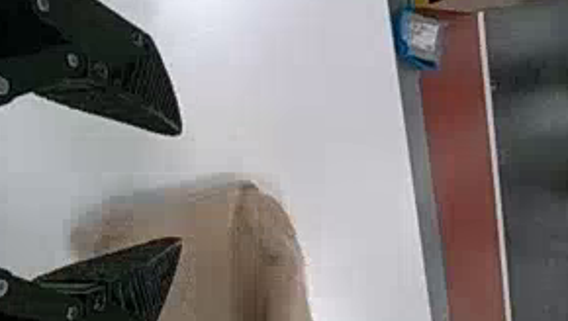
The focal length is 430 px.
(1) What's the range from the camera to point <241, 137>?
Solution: 0.331 m
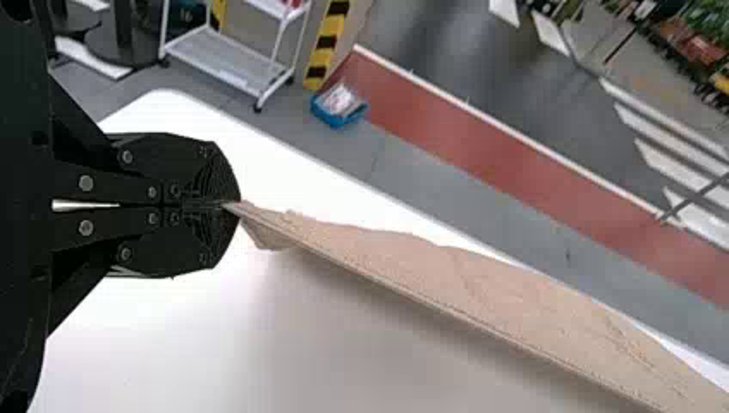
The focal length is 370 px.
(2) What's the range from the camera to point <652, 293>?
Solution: 2.220 m
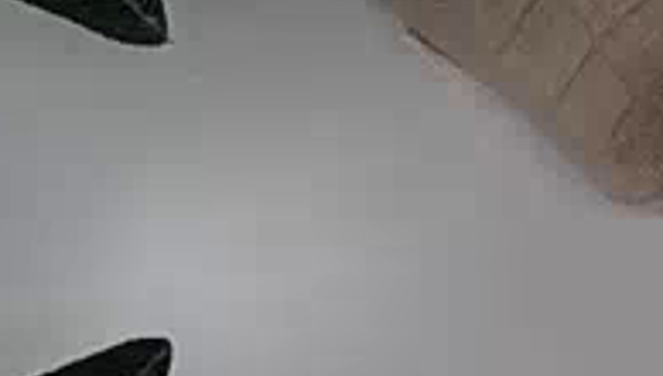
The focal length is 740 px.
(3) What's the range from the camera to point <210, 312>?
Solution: 0.309 m
